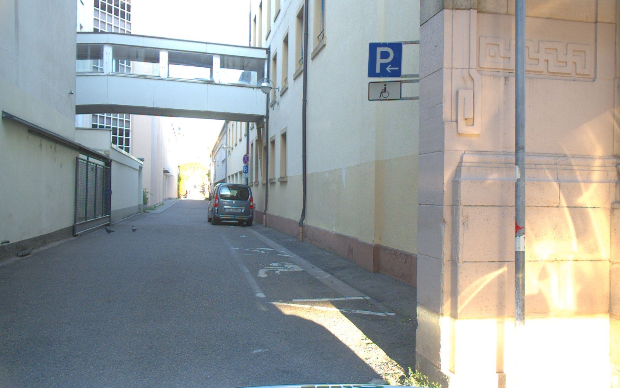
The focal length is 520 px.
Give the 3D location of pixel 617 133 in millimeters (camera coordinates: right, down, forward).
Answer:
(2165, -389, 3731)

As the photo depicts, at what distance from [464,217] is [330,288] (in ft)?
13.3

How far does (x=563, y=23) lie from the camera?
3652mm

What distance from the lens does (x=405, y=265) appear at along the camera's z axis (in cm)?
742

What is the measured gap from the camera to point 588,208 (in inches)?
140

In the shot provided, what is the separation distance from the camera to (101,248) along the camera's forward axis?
11.3 meters

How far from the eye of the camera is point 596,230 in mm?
3569

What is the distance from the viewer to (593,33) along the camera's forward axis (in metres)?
3.68

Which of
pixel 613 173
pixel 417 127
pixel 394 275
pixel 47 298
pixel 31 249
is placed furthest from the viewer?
pixel 31 249

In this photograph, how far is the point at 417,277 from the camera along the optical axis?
700 cm

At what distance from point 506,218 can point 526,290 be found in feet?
1.52

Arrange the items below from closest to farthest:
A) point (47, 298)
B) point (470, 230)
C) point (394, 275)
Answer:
point (470, 230)
point (47, 298)
point (394, 275)

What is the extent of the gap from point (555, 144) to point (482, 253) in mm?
943

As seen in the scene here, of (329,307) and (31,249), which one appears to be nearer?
(329,307)

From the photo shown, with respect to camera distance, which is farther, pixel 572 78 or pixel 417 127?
pixel 417 127

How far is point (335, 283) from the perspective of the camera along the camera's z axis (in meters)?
7.73

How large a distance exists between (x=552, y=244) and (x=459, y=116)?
102 centimetres

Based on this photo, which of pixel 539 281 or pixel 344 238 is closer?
pixel 539 281

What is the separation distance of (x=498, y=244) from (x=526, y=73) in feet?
3.77

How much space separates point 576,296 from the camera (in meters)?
3.51

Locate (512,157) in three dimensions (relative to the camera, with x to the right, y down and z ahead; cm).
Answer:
(132, -21, 349)

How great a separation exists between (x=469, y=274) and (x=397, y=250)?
4.44m

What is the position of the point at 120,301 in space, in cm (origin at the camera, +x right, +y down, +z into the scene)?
(-222, 121, 596)
